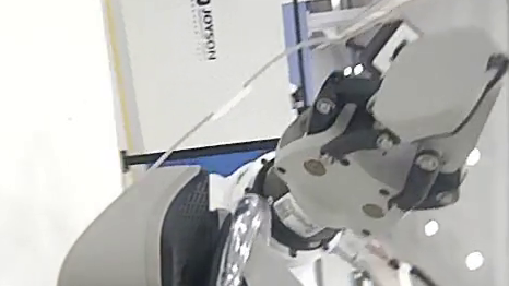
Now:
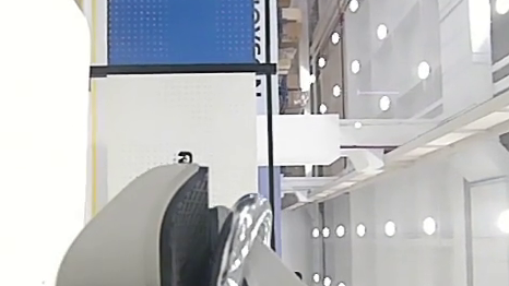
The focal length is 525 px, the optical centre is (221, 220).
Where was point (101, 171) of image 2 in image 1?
[117, 25]
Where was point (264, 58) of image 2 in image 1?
out of view
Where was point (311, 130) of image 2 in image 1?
out of view
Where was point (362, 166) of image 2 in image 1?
out of view
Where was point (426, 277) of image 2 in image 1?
hidden
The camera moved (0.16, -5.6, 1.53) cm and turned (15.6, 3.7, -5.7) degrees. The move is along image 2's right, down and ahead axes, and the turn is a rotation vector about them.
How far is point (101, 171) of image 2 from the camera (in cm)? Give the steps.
Same point in image 1: (117, 25)
Lens distortion: small
Without the rotation = (117, 25) rotated by (-15.6, -3.7, 5.7) degrees = (101, 164)
Disparity in y = 164 - 171 = -7 px, too small to triangulate
Depth ~ 304.0 cm
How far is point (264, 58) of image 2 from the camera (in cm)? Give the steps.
Same point in image 1: out of view, so can't triangulate
Depth ~ 309.6 cm
